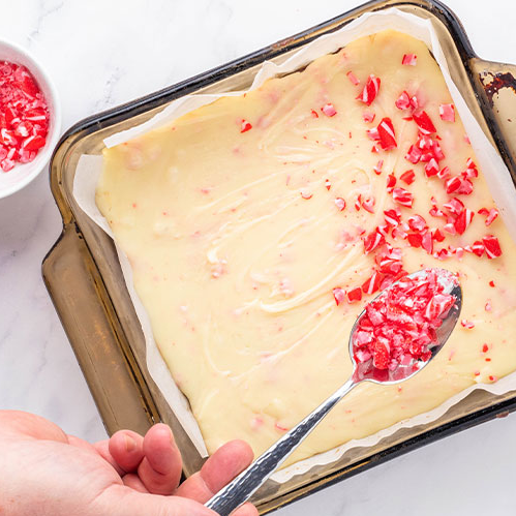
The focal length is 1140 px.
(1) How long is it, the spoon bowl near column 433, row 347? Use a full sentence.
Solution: The real-world length of the spoon bowl near column 433, row 347 comes to approximately 6.9 centimeters.
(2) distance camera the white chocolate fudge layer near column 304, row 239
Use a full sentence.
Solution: The camera sees the white chocolate fudge layer near column 304, row 239 at a depth of 58.8 centimeters.
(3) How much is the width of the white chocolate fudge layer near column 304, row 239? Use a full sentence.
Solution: Width-wise, the white chocolate fudge layer near column 304, row 239 comes in at 19.1 centimeters.
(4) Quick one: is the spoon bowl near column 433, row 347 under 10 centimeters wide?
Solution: yep
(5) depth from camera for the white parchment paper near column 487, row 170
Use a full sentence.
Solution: As far as I can tell, the white parchment paper near column 487, row 170 is 57.6 centimeters from the camera.
